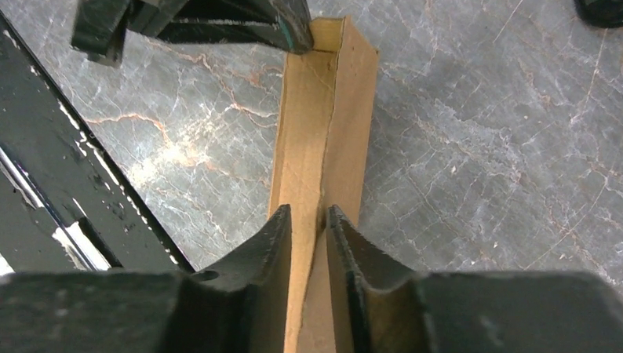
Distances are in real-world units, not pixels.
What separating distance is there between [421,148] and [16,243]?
0.35m

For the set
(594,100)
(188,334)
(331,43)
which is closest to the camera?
(188,334)

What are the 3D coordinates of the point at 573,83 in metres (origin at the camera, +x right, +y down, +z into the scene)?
(0.217, -0.077, 0.277)

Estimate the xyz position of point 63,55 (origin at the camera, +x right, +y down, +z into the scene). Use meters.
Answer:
(-0.205, -0.100, 0.277)

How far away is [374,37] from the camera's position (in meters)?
0.28

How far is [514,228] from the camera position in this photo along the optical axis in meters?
0.28

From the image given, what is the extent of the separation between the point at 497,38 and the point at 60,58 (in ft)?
1.18

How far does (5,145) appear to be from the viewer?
27.9 centimetres

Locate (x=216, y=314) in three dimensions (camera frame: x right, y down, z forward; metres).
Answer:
(-0.012, 0.018, 0.043)

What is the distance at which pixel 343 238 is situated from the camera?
10.2cm

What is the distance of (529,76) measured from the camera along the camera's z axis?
0.28 meters

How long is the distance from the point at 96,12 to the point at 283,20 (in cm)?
7.1

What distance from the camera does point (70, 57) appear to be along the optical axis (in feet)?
0.91

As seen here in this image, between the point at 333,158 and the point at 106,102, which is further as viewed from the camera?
the point at 106,102

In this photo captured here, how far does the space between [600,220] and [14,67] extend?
0.50 metres

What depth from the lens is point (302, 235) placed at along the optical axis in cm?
18.1

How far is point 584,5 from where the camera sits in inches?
10.41

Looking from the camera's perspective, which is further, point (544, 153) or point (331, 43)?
point (544, 153)

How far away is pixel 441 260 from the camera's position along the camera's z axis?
28.4 cm

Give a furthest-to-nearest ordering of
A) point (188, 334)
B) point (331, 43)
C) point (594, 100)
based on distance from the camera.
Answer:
1. point (594, 100)
2. point (331, 43)
3. point (188, 334)

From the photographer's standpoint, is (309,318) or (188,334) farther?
(309,318)

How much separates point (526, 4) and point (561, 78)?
0.07 metres

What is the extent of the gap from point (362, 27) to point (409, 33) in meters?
0.04
